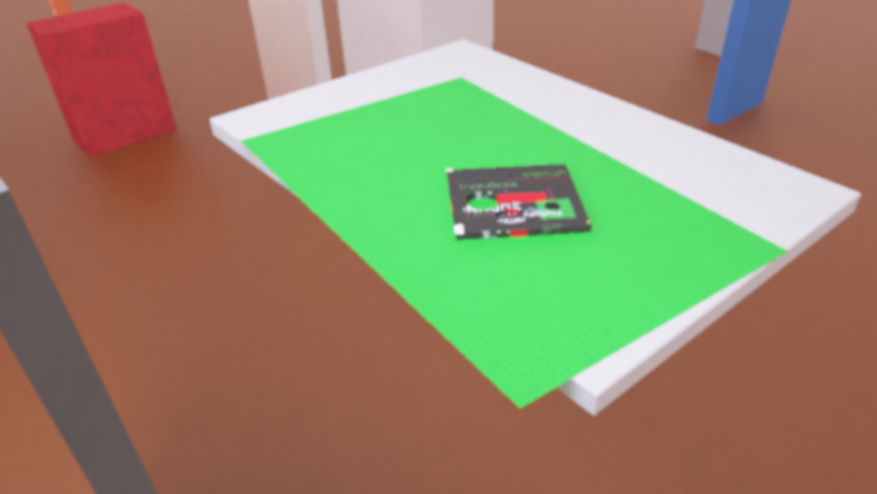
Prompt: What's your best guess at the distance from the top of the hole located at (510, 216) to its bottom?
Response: roughly 0.7 cm

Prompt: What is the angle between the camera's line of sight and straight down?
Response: roughly 55°

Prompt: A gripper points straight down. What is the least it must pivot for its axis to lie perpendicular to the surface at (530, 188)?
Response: roughly 0°

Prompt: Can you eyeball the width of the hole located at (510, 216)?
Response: roughly 3.5 cm

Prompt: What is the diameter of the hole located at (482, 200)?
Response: roughly 4.3 cm

